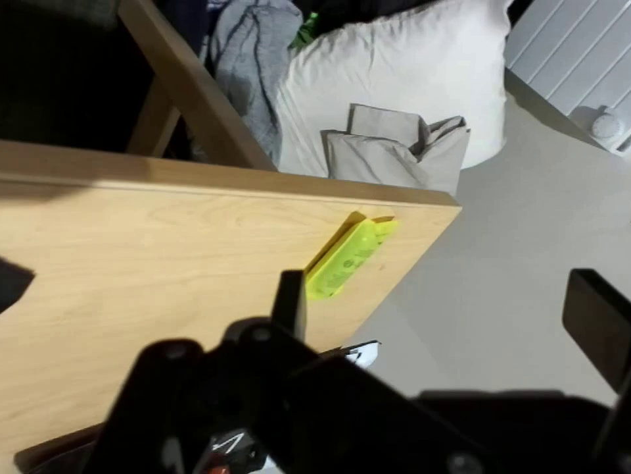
Q: In this photo, does the point at (618,27) lie less than 2 meters from the point the shot was taken from?
A: Yes.
Q: How far into the scene is the point at (286,79), counting from the camera?
A: Depth: 0.981 meters.
Q: What's nearer the camera in this picture, the point at (442,303) or the point at (231,424)?
A: The point at (231,424) is in front.
Q: If you measured from the camera, would the point at (8,122) or the point at (44,150) be closer?
A: Pretty sure it's the point at (44,150).
Q: Could you tell me how far apart the point at (618,27) and the point at (44,150) really are?
A: Straight line: 1.304 meters.
